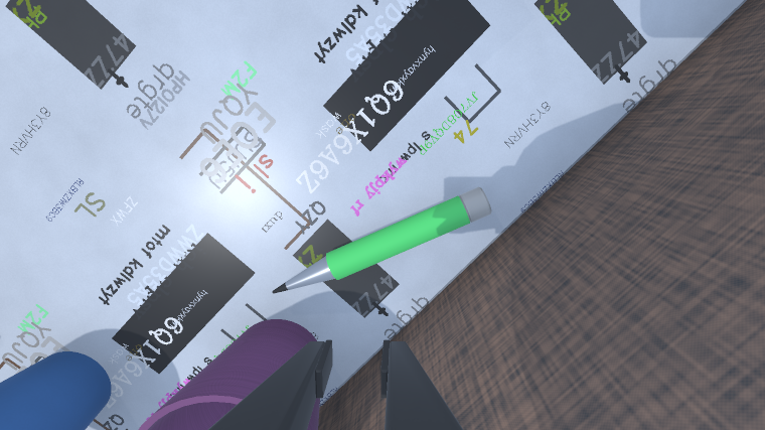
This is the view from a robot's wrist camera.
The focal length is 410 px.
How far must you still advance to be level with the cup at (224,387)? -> about 3.2 cm
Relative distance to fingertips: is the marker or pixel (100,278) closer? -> the marker
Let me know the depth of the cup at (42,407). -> about 21.6 cm
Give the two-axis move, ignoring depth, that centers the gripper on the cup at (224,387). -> left 6.0 cm, down 3.3 cm
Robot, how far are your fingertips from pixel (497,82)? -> about 16.5 cm
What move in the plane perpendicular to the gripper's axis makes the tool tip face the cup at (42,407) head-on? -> left 17.3 cm, down 6.8 cm
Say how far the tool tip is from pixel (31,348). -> about 25.0 cm
